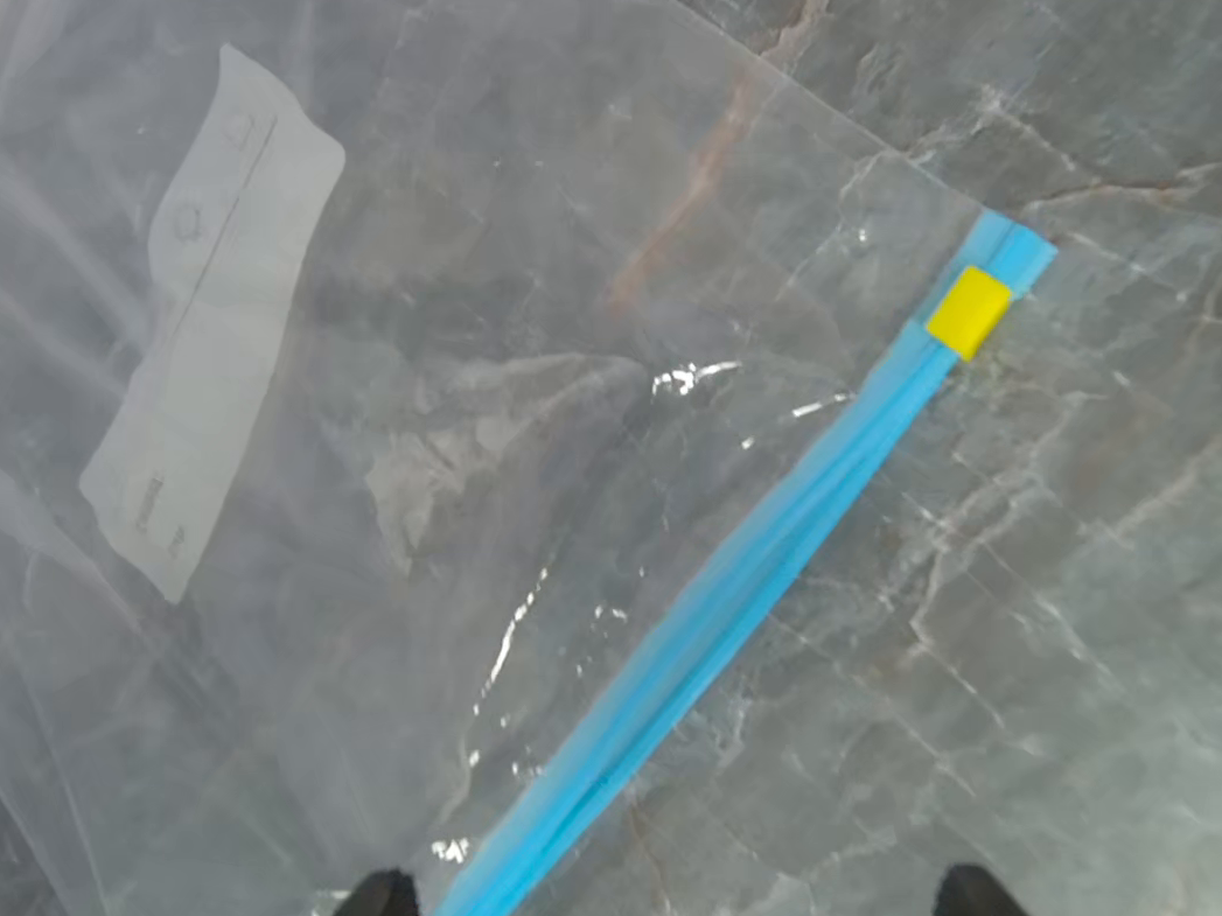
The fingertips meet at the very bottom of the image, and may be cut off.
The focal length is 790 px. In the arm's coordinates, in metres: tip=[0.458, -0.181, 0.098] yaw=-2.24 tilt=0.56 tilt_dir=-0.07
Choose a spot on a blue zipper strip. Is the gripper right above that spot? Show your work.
Blue zipper strip: at (732, 592)
Where the gripper would land: (786, 708)
Error right in the image ≈ -0.011 m
Error up in the image ≈ 0.025 m
Image right, in the arm's axes = (cos(yaw), sin(yaw)) = (cos(-2.24), sin(-2.24)) = (-0.620, -0.784)
Image up, in the arm's axes = (-sin(yaw), cos(yaw)) = (0.784, -0.620)
Move = error right · image right + error up · image up = -0.011 · (-0.620, -0.784) + 0.025 · (0.784, -0.620) = (0.026, -0.007) m
Target = tip + move = (0.458, -0.181) + (0.026, -0.007) = (0.484, -0.188) m
Distance to move = √(0.026² + (-0.007)²) = 0.027 m
Lined up (within 0.02 m)? 0.027 ≥ 0.02, so no
